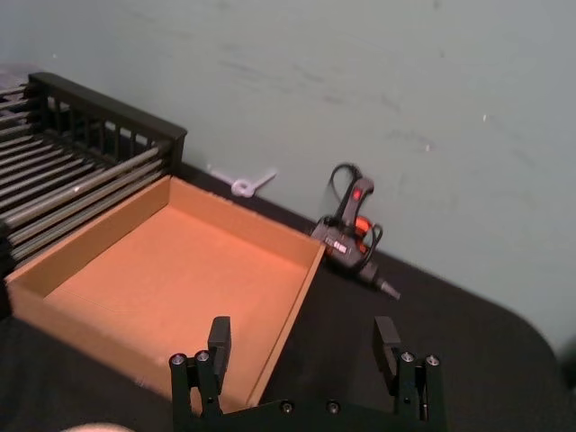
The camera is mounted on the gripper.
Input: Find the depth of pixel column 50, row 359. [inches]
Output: 9.8in
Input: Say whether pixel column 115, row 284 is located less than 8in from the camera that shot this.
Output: no
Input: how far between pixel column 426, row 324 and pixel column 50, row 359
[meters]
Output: 0.344m
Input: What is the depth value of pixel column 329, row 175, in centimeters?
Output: 44.6cm
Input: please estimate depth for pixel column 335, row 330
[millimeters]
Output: 341mm
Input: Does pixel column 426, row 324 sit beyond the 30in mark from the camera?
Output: no
